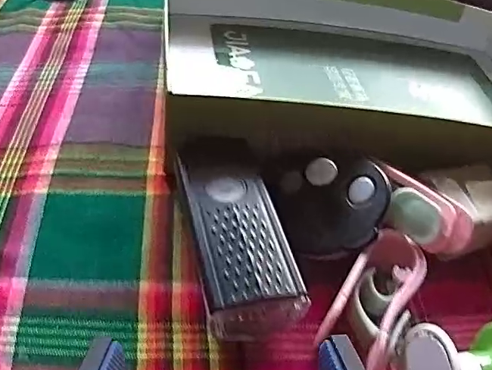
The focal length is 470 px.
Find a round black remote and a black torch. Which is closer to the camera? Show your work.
Round black remote: at (331, 197), depth ≈ 15.0 cm
Black torch: at (247, 250), depth ≈ 12.8 cm
Comparison: 12.8 < 15.0
Closer to the camera: black torch
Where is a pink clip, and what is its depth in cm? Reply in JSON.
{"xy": [405, 247], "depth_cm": 14.3}
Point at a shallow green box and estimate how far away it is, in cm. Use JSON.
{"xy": [372, 83], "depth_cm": 23.6}
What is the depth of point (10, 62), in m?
0.220
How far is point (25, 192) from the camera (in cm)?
16.2
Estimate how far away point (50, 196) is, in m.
0.162
